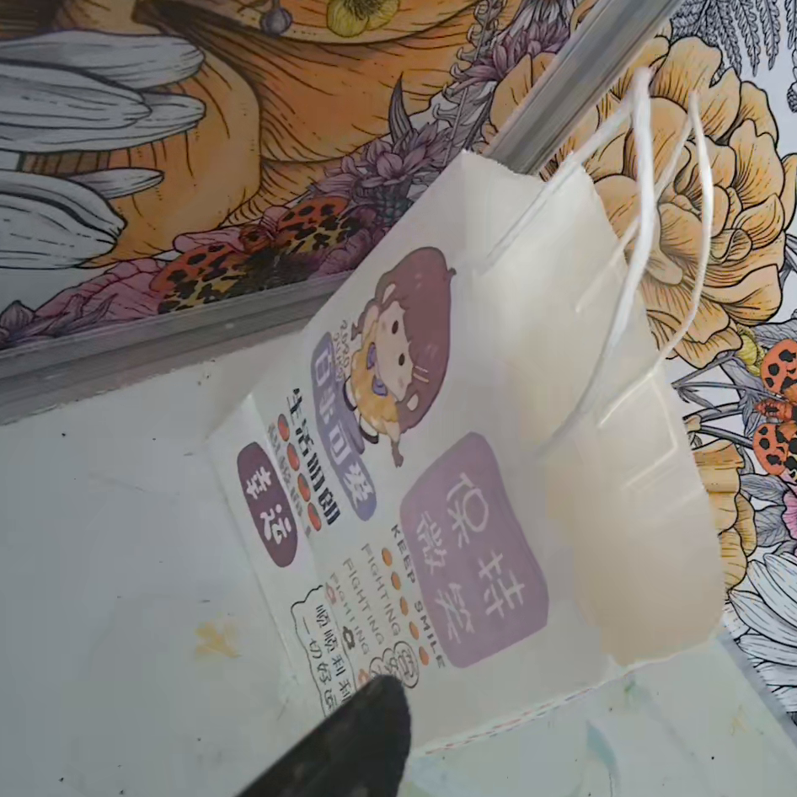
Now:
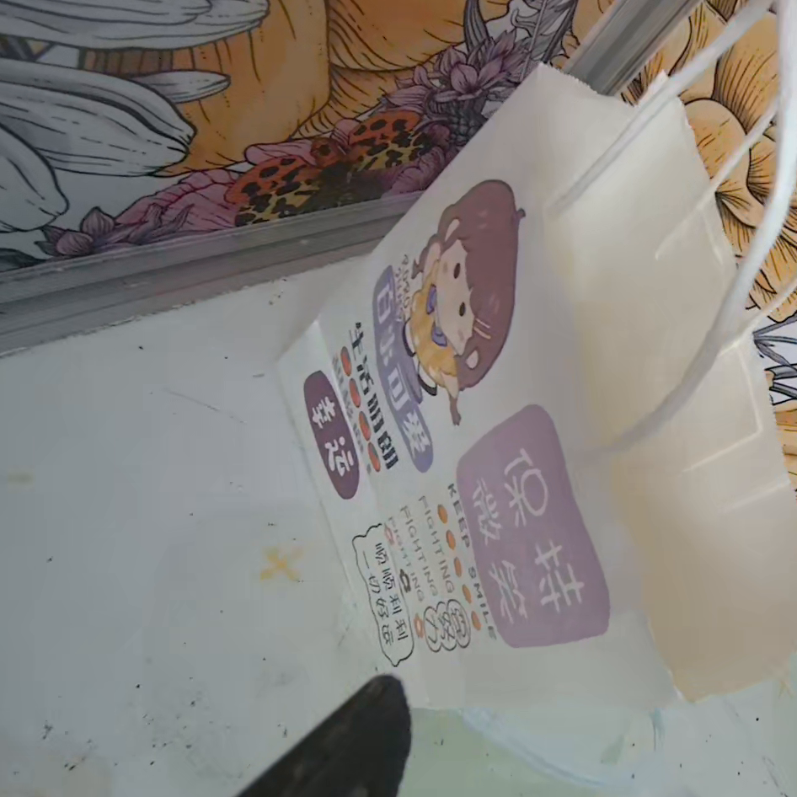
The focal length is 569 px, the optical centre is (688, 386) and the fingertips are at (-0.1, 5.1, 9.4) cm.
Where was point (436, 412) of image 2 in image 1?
[378, 458]
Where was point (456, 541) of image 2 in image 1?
[401, 580]
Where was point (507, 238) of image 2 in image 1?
[440, 294]
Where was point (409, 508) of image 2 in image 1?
[352, 560]
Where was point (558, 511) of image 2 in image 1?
[497, 522]
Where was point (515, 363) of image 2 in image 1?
[452, 399]
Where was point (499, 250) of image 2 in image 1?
[433, 305]
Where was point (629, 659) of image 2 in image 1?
[569, 644]
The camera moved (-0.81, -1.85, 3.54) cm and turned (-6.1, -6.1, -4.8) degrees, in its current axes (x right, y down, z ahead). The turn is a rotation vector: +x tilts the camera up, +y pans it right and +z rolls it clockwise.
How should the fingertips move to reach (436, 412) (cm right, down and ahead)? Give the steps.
Same point in image 1: (378, 458)
Lens distortion: small, but non-square pixels can throw off triangulation
Estimated depth ≈ 23.8 cm
Right of the camera = (x − centre x) × depth ÷ focal length = (436 − 688) × 23.8 ÷ 569 = -10.5 cm
Down from the camera = (y − centre y) × depth ÷ focal length = (412 − 386) × 23.8 ÷ 569 = 1.1 cm
From the fingertips = (right, down, depth) − fingertips = (-10.5, 1.1, 23.8) − (-0.1, 5.1, 9.4) = (-10.4, -4.0, 14.4) cm
Between the fingers? no
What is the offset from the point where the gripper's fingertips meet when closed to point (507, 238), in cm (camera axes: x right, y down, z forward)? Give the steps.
Same point in image 1: (440, 294)
Lens distortion: small, but non-square pixels can throw off triangulation
Estimated depth ≈ 19.2 cm
Right of the camera ≈ -6.1 cm
Down from the camera ≈ -4.7 cm
From the fingertips = (right, down, depth) − fingertips = (-6.1, -4.7, 19.2) − (-0.1, 5.1, 9.4) = (-6.0, -9.8, 9.8) cm
Between the fingers? no
